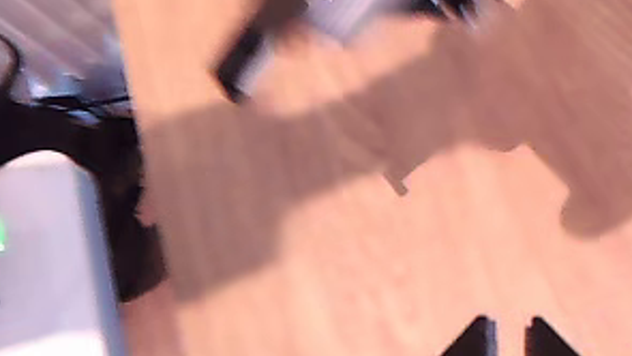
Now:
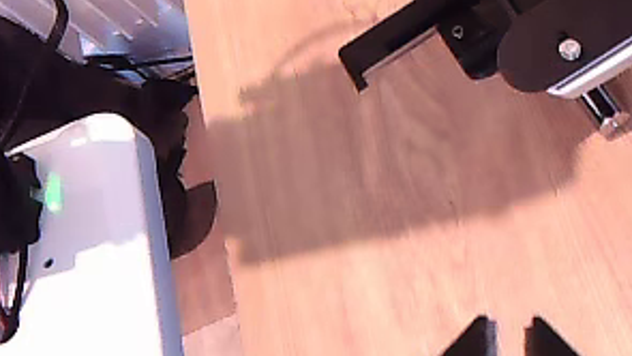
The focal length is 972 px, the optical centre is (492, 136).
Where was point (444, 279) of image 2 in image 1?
[387, 296]
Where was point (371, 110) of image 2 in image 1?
[308, 132]
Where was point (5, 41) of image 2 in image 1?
out of view
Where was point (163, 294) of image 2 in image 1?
[109, 328]
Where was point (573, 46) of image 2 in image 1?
moved
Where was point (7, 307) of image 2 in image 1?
out of view
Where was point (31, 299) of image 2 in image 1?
out of view
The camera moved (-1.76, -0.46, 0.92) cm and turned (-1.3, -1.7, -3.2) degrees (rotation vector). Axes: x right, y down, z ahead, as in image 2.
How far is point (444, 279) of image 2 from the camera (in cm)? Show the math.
In image 1: (387, 296)
Lens distortion: small
Corrected for the turn = (387, 296) rotated by (1.3, 1.7, 3.2) degrees = (408, 268)
Shift in x = 408 - 444 = -36 px
Pixels from centre = 408 - 492 = -84 px
Depth = (focal length * move right - pixels from centre * move ahead) / shift = (972 * (-1.76) - (-84) * 0.92) / (-36) = (-1710.72 - (-77.28)) / (-36) = -1633.44 / (-36) = 45.4 cm
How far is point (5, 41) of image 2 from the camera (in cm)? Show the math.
In image 1: out of view, so can't triangulate
Depth by eye ≈ 122.9 cm
